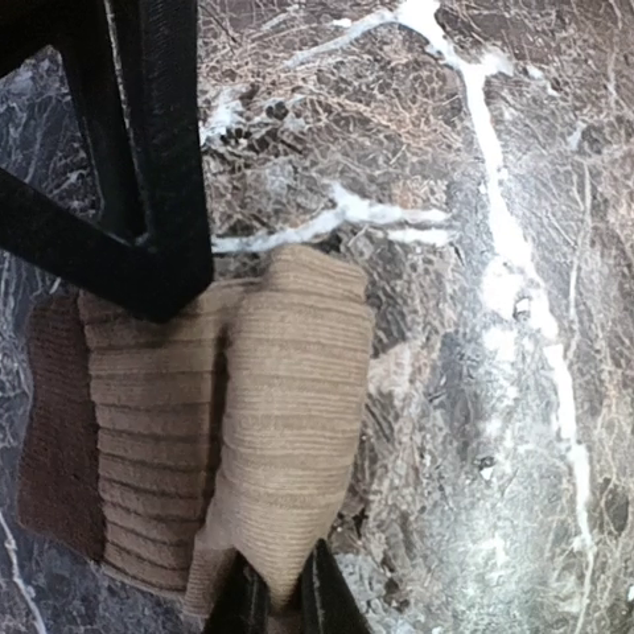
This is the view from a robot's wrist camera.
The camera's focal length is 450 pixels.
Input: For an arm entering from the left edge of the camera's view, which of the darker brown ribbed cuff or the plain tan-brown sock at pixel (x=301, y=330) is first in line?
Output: the darker brown ribbed cuff
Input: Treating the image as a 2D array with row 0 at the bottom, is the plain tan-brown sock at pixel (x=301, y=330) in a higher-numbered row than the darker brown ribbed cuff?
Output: yes
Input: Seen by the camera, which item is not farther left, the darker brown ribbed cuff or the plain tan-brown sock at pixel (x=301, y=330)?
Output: the plain tan-brown sock
